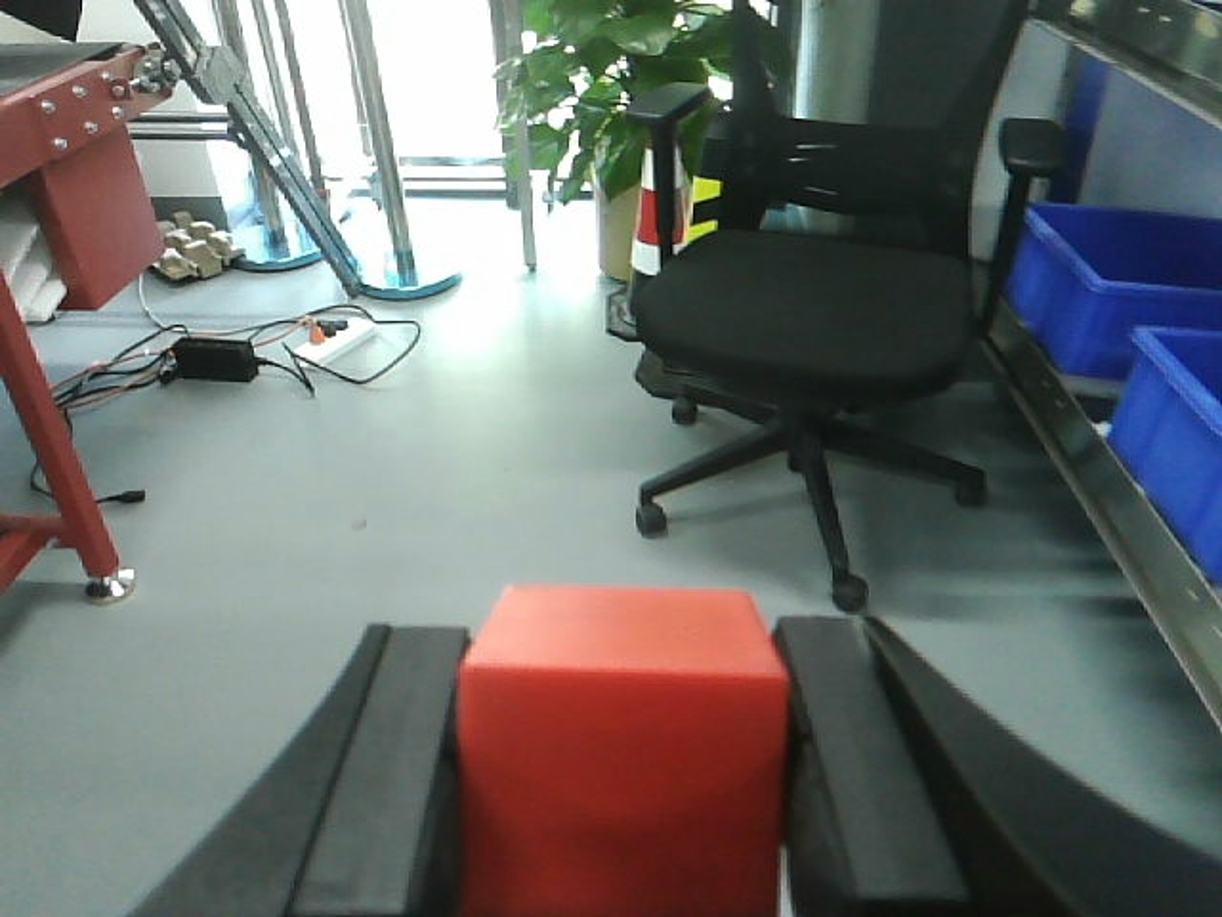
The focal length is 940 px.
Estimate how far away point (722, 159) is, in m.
1.763
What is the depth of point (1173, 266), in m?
1.665
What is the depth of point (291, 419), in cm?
206.9
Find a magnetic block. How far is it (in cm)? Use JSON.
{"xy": [621, 711], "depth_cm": 8.8}
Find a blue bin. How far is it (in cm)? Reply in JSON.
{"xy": [1165, 434], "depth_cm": 119.0}
